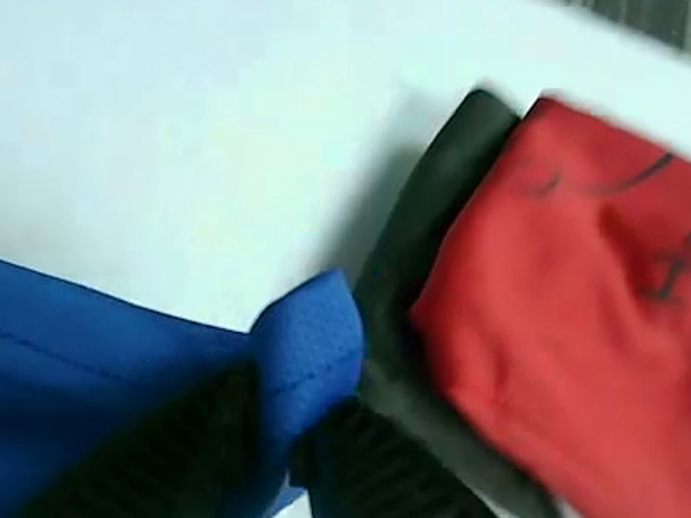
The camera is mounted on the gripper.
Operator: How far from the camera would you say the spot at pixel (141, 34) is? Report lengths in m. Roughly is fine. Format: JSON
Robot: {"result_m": 0.34}
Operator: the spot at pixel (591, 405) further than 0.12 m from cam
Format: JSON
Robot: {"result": true}
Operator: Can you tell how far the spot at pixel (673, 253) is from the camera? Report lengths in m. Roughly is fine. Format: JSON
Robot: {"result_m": 0.28}
